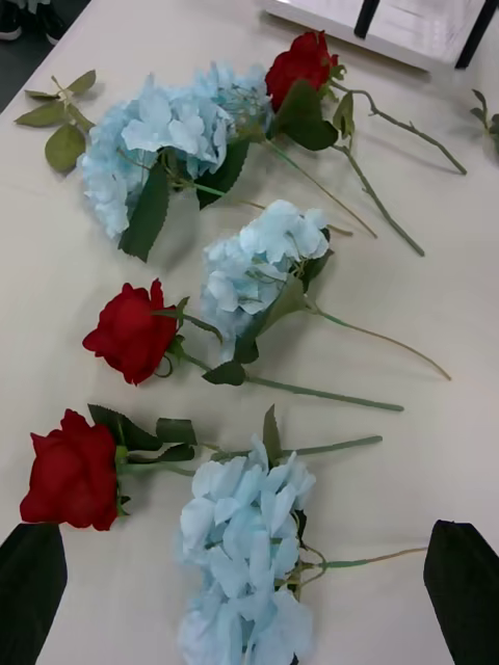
- camera range gap the spot at pixel (456, 285) over the spot at pixel (264, 356): 8.9 cm.
- deeper of the spot at pixel (363, 428) and the spot at pixel (68, 143): The spot at pixel (68, 143).
- the spot at pixel (293, 346) vs the spot at pixel (269, 9) closest: The spot at pixel (293, 346).
- distance from the spot at pixel (293, 346) to the spot at pixel (264, 356): 3.4 cm.
- depth at the spot at pixel (262, 242): 38.3 cm.
